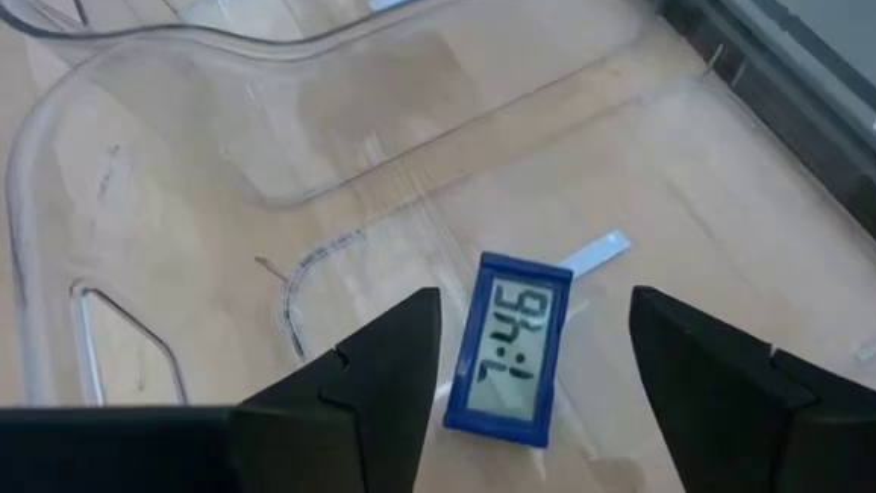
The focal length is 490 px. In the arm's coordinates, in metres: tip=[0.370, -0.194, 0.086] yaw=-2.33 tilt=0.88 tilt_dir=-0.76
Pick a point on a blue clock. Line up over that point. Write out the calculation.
Blue clock: at (513, 345)
Going straight down, the gripper lands at: (519, 369)
Gap right in the image ≈ -0.003 m
Gap up in the image ≈ 0.007 m
Image right, in the arm's axes = (cos(yaw), sin(yaw)) = (cos(-2.33), sin(-2.33)) = (-0.688, -0.725)
Image up, in the arm's axes = (-sin(yaw), cos(yaw)) = (0.725, -0.688)
Move = gap right × image right + gap up × image up = -0.003 × (-0.688, -0.725) + 0.007 × (0.725, -0.688) = (0.007, -0.003) m
Goal = tip + move = (0.370, -0.194) + (0.007, -0.003) = (0.377, -0.197) m
Length of the move = √(0.007² + (-0.003)²) = 0.008 m
Lined up already (within 0.02 m)? 0.008 < 0.02, so yes
